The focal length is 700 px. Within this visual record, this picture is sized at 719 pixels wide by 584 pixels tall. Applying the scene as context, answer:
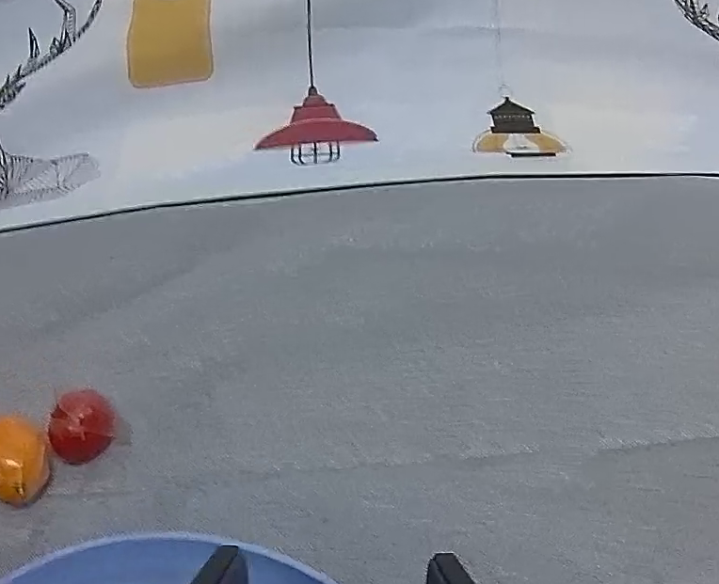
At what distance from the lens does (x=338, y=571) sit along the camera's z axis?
0.25 meters

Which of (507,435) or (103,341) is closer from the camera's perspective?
(507,435)

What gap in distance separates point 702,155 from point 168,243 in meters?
0.37

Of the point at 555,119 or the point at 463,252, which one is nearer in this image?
the point at 463,252

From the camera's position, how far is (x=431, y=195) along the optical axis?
0.43 meters

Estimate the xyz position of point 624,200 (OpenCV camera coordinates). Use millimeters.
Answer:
(165, -61, 419)

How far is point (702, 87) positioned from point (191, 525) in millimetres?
495

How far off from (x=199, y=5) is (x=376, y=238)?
9.17 inches

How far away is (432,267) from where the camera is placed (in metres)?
0.38

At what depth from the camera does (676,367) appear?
31.5 centimetres

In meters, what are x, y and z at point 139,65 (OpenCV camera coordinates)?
(-0.157, -0.170, 0.481)

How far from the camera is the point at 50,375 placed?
33.1 cm

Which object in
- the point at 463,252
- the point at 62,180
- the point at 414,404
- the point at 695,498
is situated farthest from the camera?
the point at 62,180

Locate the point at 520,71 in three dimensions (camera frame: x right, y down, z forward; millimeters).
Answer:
(119, -166, 500)

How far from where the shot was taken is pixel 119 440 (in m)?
0.30

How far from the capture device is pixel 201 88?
487mm

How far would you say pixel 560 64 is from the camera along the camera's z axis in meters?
0.50

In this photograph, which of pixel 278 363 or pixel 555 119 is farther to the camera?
pixel 555 119

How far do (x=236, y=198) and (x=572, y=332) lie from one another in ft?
0.73

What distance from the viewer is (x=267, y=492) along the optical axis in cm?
27.6

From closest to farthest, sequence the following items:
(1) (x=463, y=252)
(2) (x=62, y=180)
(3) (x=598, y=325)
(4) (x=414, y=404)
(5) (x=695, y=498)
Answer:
1. (5) (x=695, y=498)
2. (4) (x=414, y=404)
3. (3) (x=598, y=325)
4. (1) (x=463, y=252)
5. (2) (x=62, y=180)

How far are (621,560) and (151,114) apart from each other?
41.9 centimetres

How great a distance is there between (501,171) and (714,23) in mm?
252
